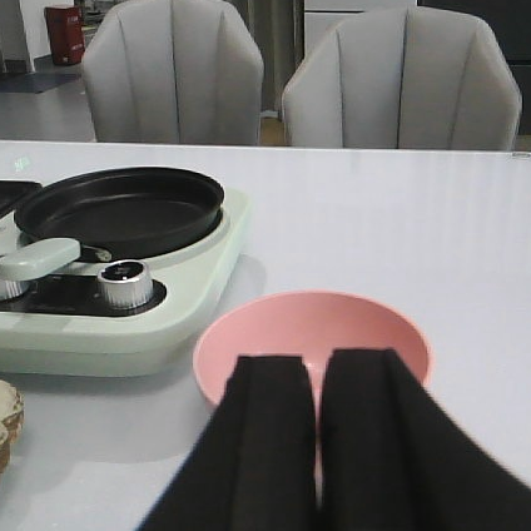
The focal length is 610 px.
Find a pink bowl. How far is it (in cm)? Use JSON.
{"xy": [296, 323], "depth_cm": 40.0}
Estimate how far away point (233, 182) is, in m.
0.776
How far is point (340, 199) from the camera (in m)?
0.718
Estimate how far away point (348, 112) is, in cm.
132.3
